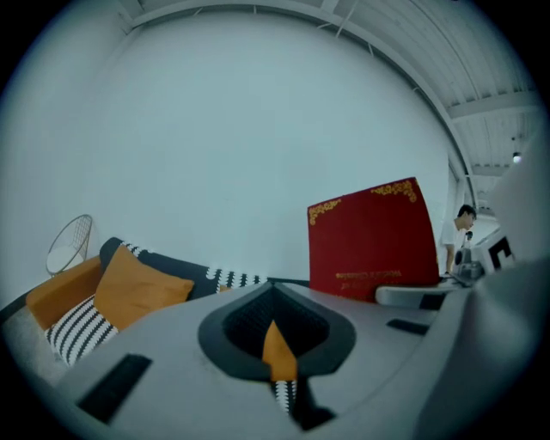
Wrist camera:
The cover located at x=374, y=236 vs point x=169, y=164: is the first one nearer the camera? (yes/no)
Yes

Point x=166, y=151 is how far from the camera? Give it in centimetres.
48.9 centimetres

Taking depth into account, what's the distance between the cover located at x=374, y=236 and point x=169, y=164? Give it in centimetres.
79.8 centimetres

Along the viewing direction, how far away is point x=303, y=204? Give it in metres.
0.629 metres

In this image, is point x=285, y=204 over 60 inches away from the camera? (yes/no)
No

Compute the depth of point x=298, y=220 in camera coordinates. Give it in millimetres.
636 millimetres

